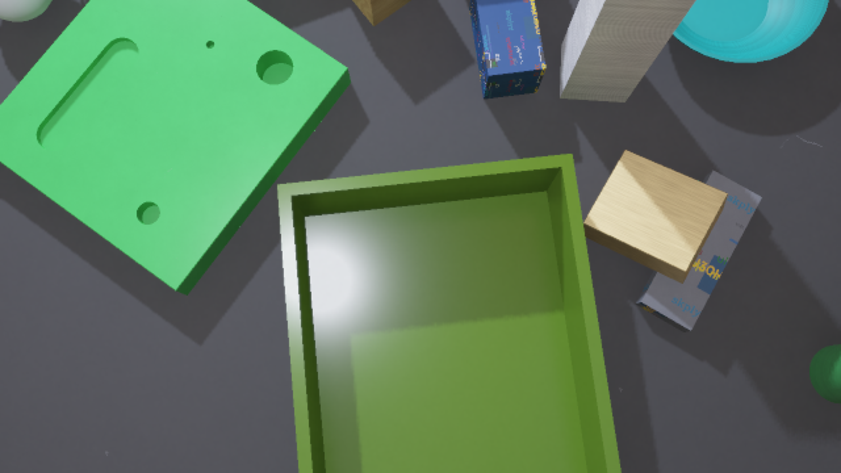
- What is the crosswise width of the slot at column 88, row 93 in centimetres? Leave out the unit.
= 2.6
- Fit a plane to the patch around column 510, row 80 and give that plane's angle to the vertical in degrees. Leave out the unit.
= 0
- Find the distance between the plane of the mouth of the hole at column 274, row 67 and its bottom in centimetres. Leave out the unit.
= 2.4
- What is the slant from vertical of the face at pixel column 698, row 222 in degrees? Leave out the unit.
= 74
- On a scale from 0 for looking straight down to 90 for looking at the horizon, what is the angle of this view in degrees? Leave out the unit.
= 11
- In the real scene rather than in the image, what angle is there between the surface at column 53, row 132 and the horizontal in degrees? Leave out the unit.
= 0
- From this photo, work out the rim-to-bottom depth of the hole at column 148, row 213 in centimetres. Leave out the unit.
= 1.2
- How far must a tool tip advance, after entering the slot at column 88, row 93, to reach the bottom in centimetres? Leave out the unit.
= 0.6
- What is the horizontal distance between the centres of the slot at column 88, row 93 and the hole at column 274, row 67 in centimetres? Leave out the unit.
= 13.7
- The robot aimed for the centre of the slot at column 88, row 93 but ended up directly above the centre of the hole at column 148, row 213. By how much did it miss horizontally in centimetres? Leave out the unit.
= 10.3
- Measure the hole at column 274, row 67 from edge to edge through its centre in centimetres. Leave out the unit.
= 2.7
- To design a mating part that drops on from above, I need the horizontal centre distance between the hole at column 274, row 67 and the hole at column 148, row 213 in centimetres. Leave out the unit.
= 13.9
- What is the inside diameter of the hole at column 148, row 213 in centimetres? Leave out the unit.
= 1.7
